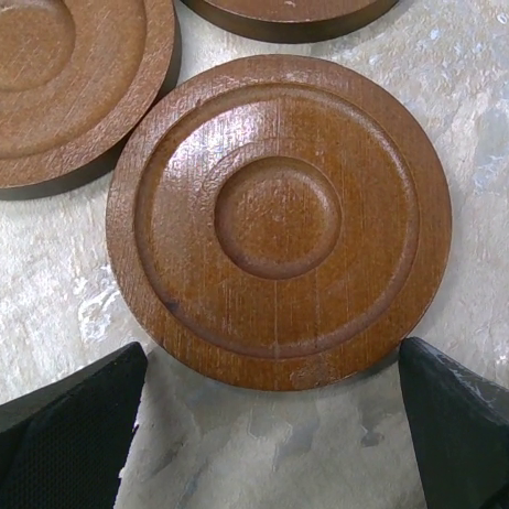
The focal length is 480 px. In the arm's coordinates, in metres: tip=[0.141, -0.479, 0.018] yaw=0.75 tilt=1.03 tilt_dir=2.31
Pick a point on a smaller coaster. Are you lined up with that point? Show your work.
Smaller coaster: pixel (262, 24)
Where the gripper would land if lowered straight down: (275, 349)
Error right in the picture: about -0.006 m
Error up in the picture: about 0.111 m
Picture right, in the arm's axes = (cos(yaw), sin(yaw)) = (cos(0.75), sin(0.75)) = (0.732, 0.682)
Picture up, in the arm's axes = (-sin(yaw), cos(yaw)) = (-0.682, 0.732)
Move = error right * picture right + error up * picture up = -0.006 * (0.732, 0.682) + 0.111 * (-0.682, 0.732) = (-0.080, 0.077) m
Target = tip + move = (0.141, -0.479) + (-0.080, 0.077) = (0.061, -0.402) m
Length of the move = sqrt((-0.080)^2 + 0.077^2) = 0.111 m
Lined up (within 0.02 m)? 0.111 >= 0.02, so no
